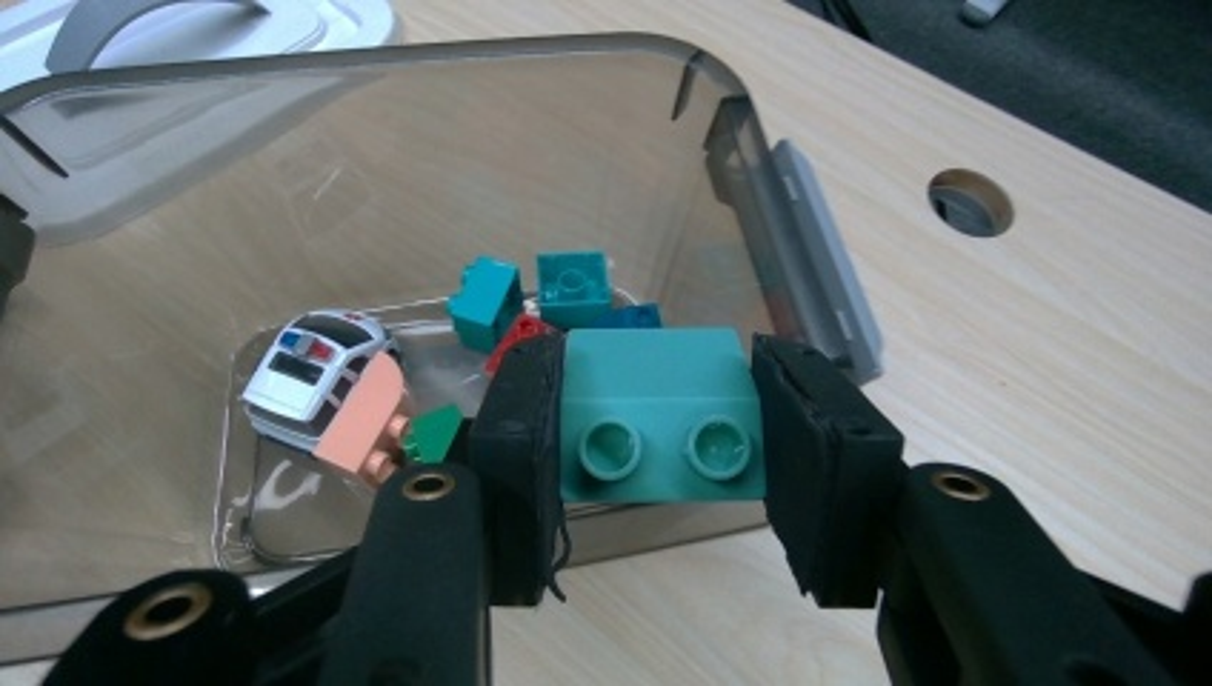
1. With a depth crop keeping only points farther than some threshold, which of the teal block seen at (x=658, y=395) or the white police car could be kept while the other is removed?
the white police car
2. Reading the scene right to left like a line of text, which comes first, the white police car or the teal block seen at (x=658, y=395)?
the teal block
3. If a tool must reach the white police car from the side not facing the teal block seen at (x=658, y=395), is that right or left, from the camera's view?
left
